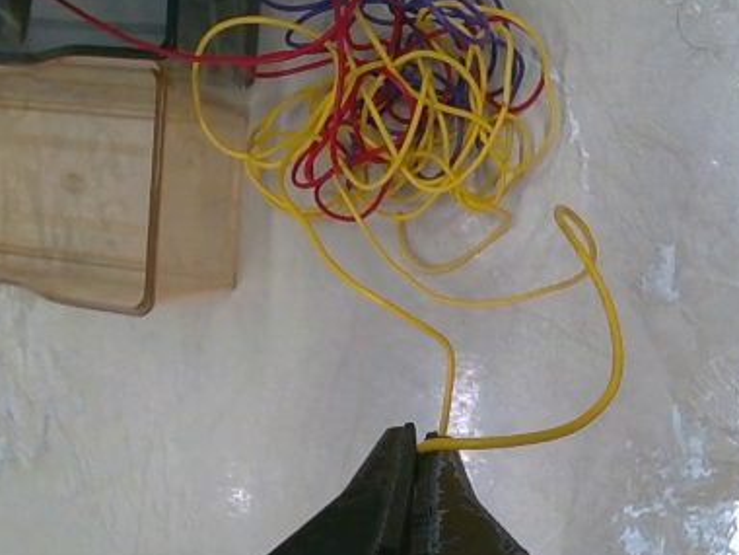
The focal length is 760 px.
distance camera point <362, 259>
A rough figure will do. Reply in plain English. Its depth is about 0.30 m.
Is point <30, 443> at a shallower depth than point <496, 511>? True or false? False.
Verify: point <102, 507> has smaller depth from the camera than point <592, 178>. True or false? False.
